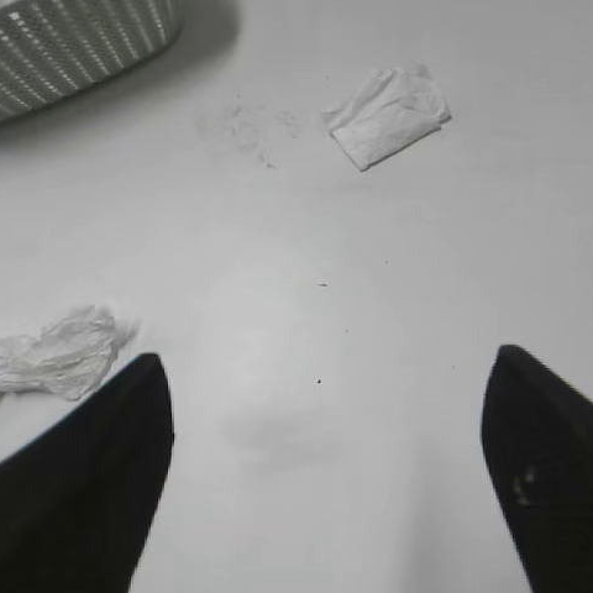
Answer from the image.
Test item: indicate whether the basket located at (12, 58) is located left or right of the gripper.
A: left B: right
A
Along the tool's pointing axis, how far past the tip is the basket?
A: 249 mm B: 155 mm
A
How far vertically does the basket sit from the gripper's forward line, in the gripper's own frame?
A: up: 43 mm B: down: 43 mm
A
